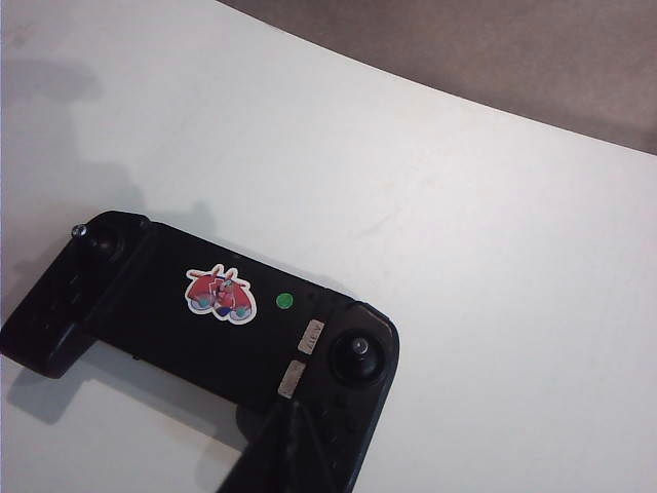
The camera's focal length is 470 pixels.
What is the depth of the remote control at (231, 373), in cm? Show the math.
Actual span: about 20.7 cm
Edge pixels: (29, 293), (373, 429)
Span in pixels = sqrt((373 - 29)^2 + (429 - 293)^2) = 370 px
Distance = focal length * actual span / span in pixels = 470 * 20.7 / 370 = 26.3 cm
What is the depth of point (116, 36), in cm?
40.1
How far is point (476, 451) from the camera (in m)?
0.26
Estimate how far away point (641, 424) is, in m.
0.25
